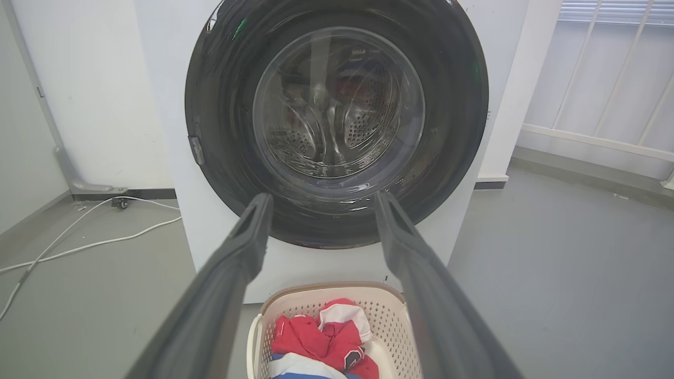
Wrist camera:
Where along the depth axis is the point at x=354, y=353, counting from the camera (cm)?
49.0 cm

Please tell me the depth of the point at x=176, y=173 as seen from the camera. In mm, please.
457 mm

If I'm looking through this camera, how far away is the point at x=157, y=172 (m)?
1.060 m

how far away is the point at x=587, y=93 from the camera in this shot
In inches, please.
55.4 in

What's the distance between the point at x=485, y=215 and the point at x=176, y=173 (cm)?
114.7 cm

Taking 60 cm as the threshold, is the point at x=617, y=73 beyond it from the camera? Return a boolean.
True

